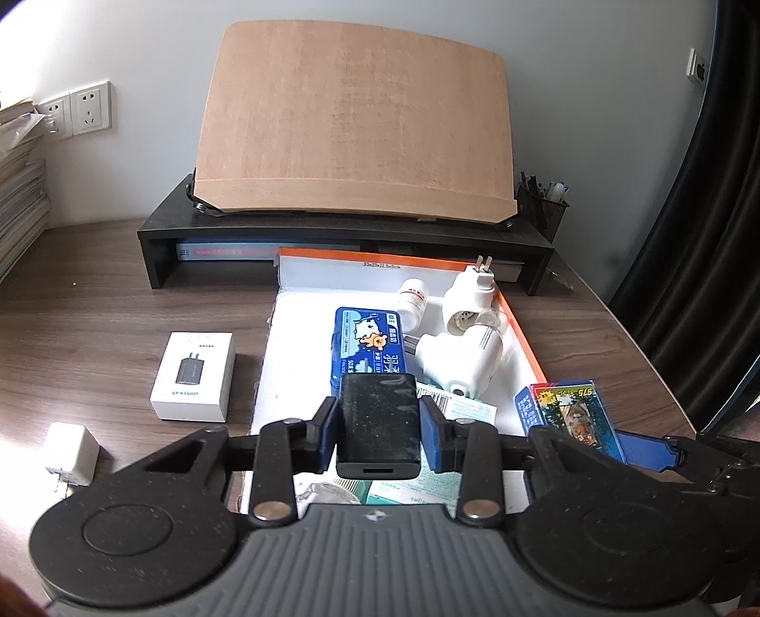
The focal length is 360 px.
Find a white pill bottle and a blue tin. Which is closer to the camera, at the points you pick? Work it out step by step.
White pill bottle: at (414, 304), depth ≈ 33.8 cm
Blue tin: at (368, 349), depth ≈ 28.1 cm
Compare the depths: 28.1 < 33.8
Closer: blue tin
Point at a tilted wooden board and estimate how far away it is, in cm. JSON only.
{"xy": [352, 124], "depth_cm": 36.1}
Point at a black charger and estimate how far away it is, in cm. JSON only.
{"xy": [379, 423], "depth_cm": 13.4}
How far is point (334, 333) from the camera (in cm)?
29.0
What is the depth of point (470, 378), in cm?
26.0
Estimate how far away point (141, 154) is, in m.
0.42
